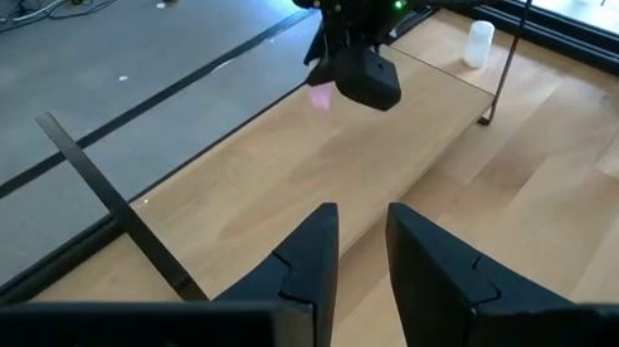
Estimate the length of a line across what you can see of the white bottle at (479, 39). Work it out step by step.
True size ≈ 6.6 cm
Opposite edges: (473, 67), (483, 22)
Size in pixels = √((483 - 473)² + (67 - 22)²) = 46 px
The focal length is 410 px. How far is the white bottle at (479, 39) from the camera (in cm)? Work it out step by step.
Depth = focal length · true size / size in pixels = 410 · 6.6 / 46 = 58.8 cm
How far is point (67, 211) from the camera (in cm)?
156.0
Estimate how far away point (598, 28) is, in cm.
64.0
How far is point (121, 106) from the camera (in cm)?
197.1
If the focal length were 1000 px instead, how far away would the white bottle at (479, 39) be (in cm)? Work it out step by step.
Depth = focal length · true size / size in pixels = 1000 · 6.6 / 46 = 143.5 cm
